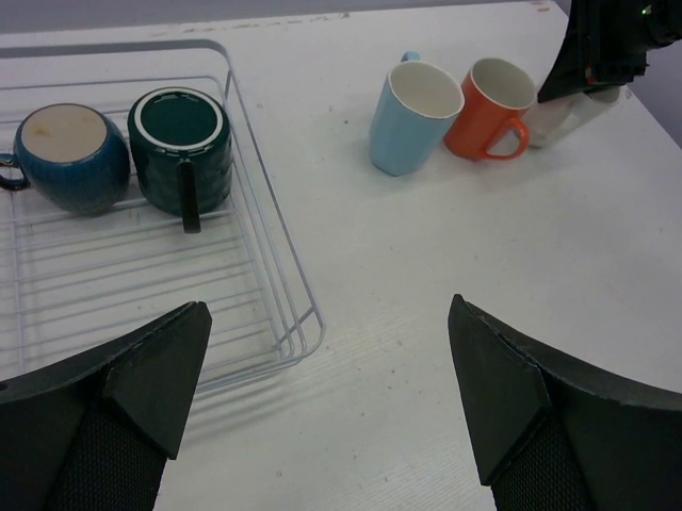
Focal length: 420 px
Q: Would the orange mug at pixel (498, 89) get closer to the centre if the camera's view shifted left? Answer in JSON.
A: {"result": "no"}
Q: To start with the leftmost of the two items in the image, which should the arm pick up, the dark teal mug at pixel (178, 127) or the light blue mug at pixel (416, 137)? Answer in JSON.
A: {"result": "the dark teal mug"}
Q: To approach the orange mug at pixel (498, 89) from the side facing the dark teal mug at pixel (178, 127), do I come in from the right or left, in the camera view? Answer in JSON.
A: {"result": "left"}
